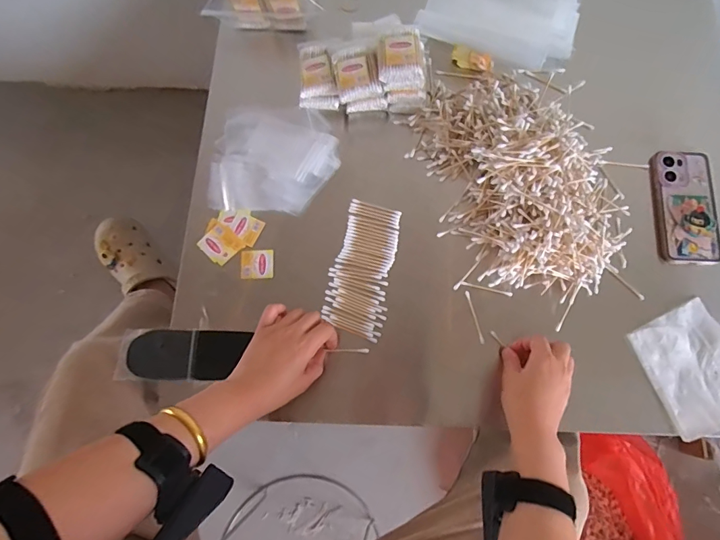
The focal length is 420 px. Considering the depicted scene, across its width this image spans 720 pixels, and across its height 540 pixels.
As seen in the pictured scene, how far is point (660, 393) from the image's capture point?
487 mm

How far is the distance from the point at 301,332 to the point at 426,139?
12.74 inches

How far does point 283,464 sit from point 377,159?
2.293 ft

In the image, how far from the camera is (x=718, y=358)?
485 millimetres

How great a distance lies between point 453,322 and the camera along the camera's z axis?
86.7cm

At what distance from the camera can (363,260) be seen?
0.570 metres

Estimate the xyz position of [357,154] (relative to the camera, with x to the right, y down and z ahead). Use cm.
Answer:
(-0.2, -16.6, 60.9)

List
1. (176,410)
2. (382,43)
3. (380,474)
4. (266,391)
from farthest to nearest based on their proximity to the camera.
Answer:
(380,474), (382,43), (266,391), (176,410)

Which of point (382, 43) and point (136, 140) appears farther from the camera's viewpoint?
point (136, 140)

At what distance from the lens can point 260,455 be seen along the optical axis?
93.0 centimetres

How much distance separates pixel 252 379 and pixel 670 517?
0.835 metres

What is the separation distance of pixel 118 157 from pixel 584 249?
1209 mm

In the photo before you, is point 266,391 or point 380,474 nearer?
point 266,391

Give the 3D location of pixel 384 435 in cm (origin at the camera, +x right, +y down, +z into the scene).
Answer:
(5.6, 35.8, 90.8)

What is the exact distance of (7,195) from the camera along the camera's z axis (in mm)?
1181

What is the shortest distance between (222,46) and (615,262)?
26.04 inches

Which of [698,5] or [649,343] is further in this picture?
[698,5]

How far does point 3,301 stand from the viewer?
1152 mm

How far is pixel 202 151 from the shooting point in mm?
626

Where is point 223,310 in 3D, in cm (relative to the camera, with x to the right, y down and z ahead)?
(-17.7, 5.3, 57.7)

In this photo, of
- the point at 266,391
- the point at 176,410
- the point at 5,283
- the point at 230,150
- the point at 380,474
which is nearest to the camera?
the point at 176,410

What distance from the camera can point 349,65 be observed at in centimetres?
56.2

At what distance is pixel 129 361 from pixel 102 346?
0.051 meters
